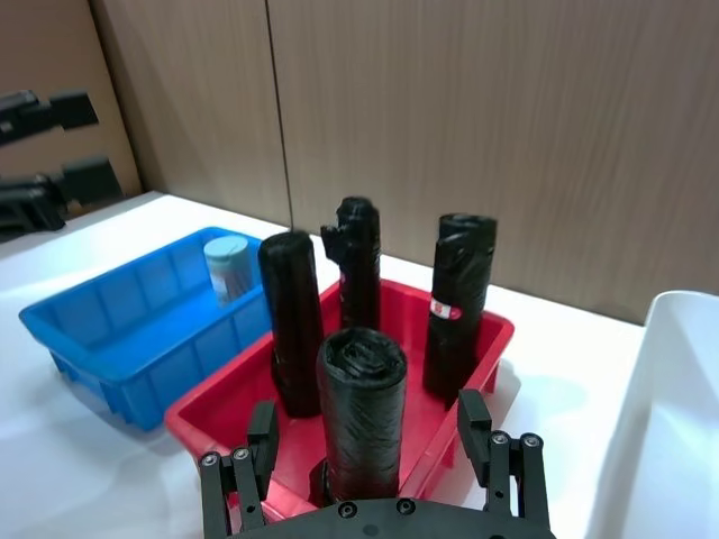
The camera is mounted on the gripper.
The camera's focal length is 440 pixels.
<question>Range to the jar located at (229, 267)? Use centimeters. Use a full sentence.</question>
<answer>Along the camera's viewing axis, the jar located at (229, 267) is 49.1 cm out.</answer>
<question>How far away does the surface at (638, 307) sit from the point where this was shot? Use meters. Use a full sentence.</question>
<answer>Relative to the camera, the surface at (638, 307) sits at a depth of 0.488 m.</answer>
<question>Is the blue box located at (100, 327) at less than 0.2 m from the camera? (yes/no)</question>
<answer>no</answer>
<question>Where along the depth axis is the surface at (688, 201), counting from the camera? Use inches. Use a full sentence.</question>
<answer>The surface at (688, 201) appears at a camera distance of 16.5 in.</answer>
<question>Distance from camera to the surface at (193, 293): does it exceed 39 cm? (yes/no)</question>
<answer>yes</answer>
